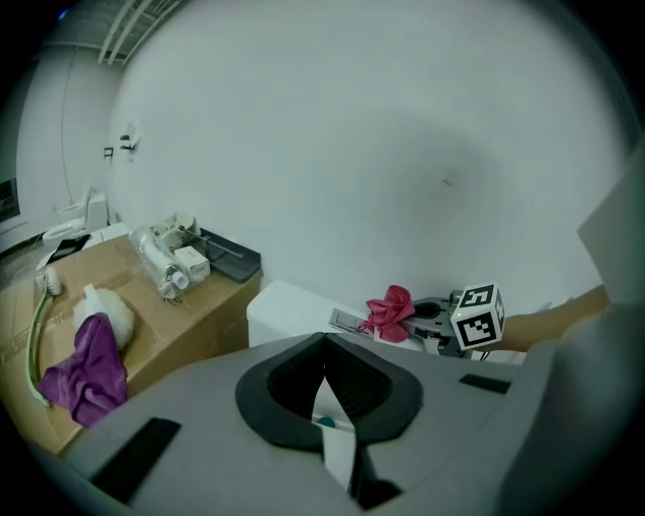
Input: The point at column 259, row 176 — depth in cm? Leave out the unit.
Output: 37.8
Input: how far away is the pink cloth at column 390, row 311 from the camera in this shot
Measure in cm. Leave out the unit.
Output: 27.3
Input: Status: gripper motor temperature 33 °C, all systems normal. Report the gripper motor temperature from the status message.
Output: 33 °C
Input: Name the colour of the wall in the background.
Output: White
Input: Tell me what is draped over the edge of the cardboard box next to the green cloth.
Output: The cloth on the cardboard box is purple, not green.
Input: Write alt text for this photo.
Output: A fisheye view of a gripper holding a crumpled pinkish-red cloth near a white wall, with a cardboard box of assorted items to the left.
